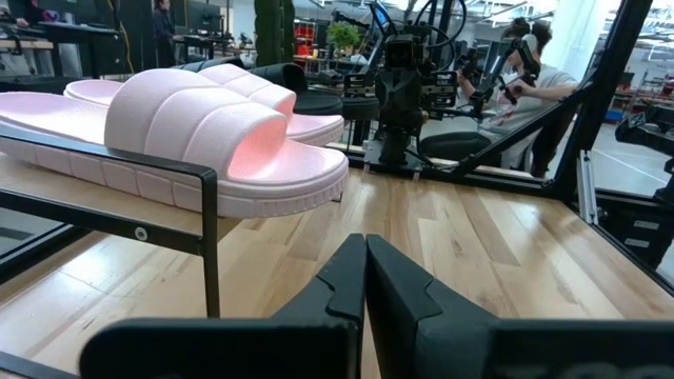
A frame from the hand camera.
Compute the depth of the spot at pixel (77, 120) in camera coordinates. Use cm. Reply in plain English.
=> The distance from the camera to the spot at pixel (77, 120) is 22.3 cm.
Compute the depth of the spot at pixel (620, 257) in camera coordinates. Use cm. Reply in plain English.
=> The distance from the camera to the spot at pixel (620, 257) is 51.5 cm.
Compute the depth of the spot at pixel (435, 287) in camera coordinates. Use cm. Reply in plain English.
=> The distance from the camera to the spot at pixel (435, 287) is 6.9 cm.
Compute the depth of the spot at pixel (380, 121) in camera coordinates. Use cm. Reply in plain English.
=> The distance from the camera to the spot at pixel (380, 121) is 74.6 cm.
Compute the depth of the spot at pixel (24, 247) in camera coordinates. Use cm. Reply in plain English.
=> The distance from the camera to the spot at pixel (24, 247) is 33.8 cm.
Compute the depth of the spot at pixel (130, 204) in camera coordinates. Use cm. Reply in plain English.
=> The distance from the camera to the spot at pixel (130, 204) is 18.6 cm.
